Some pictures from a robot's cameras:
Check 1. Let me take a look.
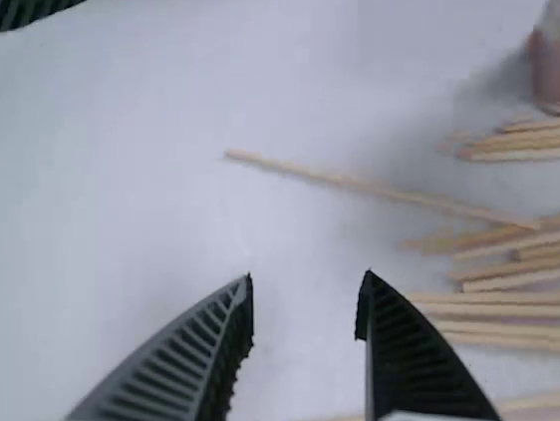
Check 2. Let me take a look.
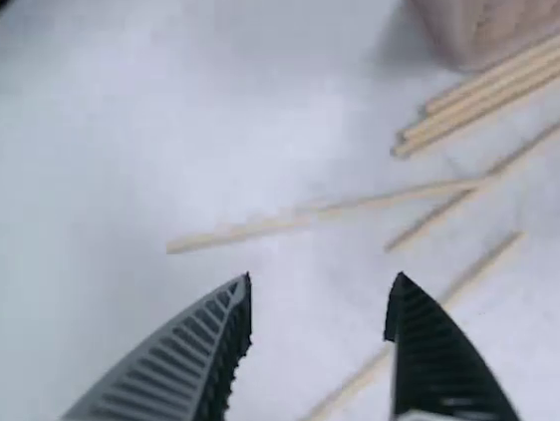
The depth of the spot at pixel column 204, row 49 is 26cm.
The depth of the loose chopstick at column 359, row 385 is 25cm.
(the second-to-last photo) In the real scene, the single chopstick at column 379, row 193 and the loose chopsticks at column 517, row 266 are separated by 7cm, point to point.
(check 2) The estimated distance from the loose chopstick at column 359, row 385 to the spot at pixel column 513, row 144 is 15cm.
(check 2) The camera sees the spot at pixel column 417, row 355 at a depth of 10cm.
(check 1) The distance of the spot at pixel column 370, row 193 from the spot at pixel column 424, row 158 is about 3cm.
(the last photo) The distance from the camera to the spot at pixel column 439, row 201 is 23cm.
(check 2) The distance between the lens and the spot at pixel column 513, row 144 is 21cm.
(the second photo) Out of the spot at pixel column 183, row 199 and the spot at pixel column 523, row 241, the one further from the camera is the spot at pixel column 183, row 199.
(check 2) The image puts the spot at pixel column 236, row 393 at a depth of 27cm.
